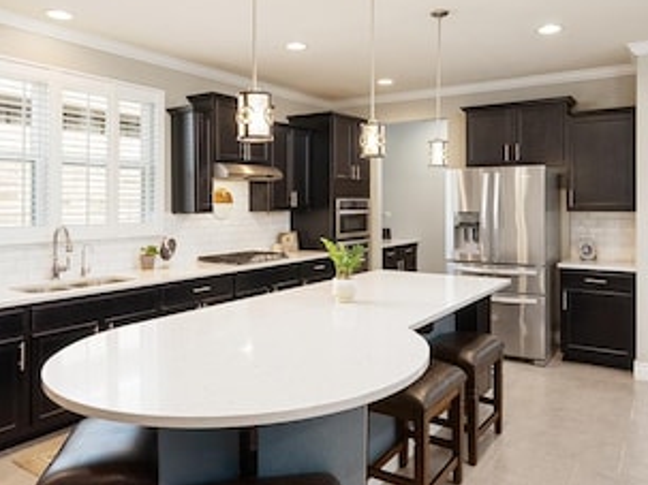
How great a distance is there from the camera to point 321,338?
2.08 metres

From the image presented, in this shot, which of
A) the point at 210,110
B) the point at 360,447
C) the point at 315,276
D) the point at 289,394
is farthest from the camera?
the point at 315,276

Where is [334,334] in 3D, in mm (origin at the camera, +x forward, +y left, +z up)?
(2137, -44, -338)

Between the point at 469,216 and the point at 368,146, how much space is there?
7.76 feet

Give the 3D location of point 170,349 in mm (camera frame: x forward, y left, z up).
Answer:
(1939, 519, -353)

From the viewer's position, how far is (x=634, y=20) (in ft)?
11.9

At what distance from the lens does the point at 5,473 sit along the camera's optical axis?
3097 millimetres

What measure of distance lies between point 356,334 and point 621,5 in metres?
2.84

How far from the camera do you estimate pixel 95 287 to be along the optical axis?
3.59 m

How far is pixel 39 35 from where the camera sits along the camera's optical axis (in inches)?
150

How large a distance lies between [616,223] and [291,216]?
10.8 feet

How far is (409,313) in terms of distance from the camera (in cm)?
251

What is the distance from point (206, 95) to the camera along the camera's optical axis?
4.68 m

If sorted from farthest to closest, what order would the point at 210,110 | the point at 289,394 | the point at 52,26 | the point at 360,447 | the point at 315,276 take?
the point at 315,276 > the point at 210,110 > the point at 52,26 > the point at 360,447 > the point at 289,394

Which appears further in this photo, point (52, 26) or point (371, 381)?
point (52, 26)

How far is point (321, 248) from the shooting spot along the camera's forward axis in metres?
6.08

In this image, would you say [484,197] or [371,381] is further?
[484,197]

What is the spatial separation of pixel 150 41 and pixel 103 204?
1.32 metres

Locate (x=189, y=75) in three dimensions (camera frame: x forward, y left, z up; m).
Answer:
(4.91, 1.21, 1.52)

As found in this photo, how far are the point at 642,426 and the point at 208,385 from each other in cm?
319

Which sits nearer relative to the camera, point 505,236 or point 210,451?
point 210,451

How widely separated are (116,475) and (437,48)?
12.6 ft

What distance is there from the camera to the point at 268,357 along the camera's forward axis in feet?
6.00
